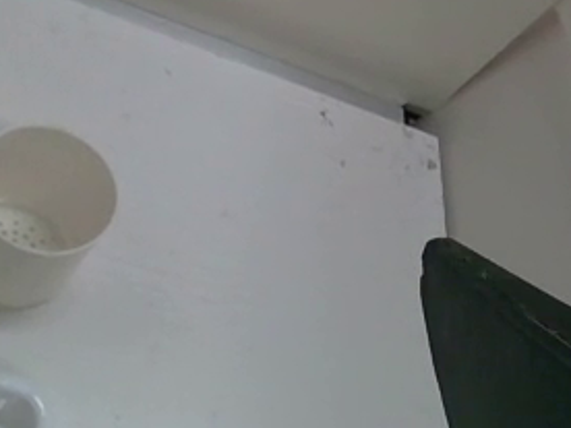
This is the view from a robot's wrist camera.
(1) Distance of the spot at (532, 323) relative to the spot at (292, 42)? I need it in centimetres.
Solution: 58 centimetres
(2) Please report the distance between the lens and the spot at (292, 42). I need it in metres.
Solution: 0.66 metres
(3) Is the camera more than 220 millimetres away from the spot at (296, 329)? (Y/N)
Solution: Y
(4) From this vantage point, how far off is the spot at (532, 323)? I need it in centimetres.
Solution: 10 centimetres
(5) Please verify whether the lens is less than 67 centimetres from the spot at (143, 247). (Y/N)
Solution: Y
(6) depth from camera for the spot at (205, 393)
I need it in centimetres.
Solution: 49 centimetres
